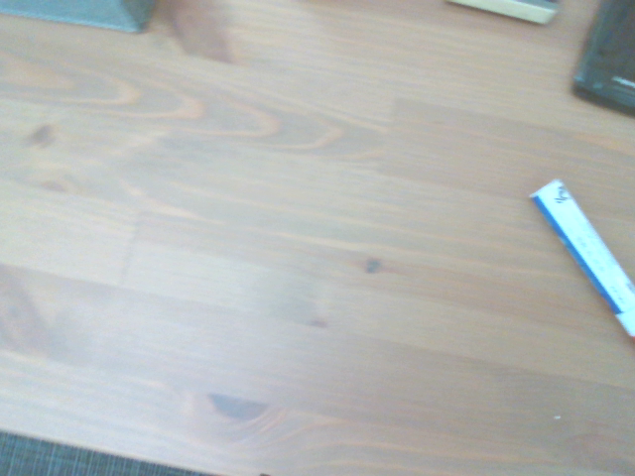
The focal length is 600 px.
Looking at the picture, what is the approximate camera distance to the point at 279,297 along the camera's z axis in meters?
0.345

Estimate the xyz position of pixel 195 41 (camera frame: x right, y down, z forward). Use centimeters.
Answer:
(-7.4, -11.5, 36.3)

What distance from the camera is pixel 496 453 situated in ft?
1.097

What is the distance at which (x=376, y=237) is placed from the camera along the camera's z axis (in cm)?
34.9

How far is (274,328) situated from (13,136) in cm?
19.1

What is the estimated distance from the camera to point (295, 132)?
1.169 feet

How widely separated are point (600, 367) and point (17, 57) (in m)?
0.384

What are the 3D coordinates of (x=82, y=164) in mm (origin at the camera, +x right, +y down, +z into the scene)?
(-138, -40, 356)

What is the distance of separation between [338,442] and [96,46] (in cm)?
27.2

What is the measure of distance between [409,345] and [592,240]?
0.377 feet

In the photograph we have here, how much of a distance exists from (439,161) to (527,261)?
0.076 m

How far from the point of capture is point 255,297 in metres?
0.346

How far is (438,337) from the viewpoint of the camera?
13.45 inches

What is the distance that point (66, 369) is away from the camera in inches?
13.48

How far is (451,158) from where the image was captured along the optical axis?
0.353m

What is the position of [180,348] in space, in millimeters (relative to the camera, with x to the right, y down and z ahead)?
(-79, 66, 343)

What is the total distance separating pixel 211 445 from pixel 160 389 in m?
0.043

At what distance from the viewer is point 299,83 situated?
1.178 feet
